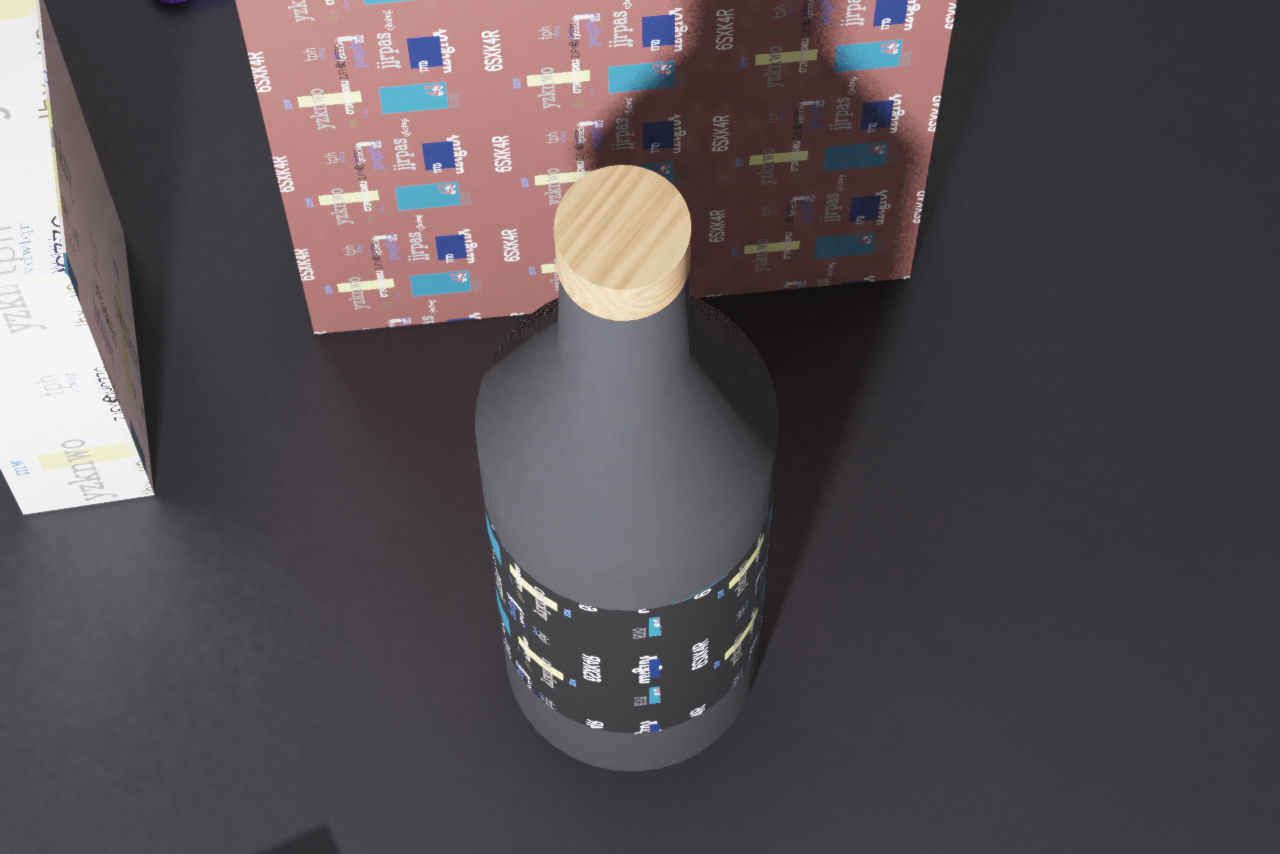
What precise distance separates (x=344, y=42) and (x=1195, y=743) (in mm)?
334

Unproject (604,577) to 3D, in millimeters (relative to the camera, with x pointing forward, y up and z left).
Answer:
(854, -37, 9)

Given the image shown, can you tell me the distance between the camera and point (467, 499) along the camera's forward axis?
1049 millimetres

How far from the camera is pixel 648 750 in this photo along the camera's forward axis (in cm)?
99.8

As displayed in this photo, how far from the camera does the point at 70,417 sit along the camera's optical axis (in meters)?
0.98

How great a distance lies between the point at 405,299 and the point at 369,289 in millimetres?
14

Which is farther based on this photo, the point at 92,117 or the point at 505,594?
the point at 92,117

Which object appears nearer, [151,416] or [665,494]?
[665,494]

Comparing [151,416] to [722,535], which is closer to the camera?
[722,535]

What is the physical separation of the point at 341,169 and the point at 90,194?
80mm

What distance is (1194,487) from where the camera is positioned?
1.05 m

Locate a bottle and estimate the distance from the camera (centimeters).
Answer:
[628, 488], 82.5 centimeters

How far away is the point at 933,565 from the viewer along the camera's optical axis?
104.0cm

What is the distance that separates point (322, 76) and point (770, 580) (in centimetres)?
22.6

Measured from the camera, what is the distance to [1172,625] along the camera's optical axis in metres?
1.03

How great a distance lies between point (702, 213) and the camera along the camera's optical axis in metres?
1.01

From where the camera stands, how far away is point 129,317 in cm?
105.6

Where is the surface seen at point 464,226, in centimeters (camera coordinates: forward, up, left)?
(100.6, 5.9, 5.1)
